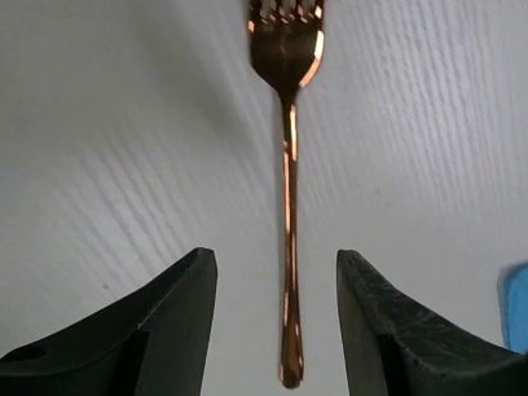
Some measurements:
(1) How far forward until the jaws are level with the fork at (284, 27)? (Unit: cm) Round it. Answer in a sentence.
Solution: In the gripper's forward direction, the gap from the tips to the fork at (284, 27) measures 6 cm.
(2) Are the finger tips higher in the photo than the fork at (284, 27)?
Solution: No.
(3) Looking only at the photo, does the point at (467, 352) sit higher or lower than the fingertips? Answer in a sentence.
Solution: The point at (467, 352) is lower in the photo.
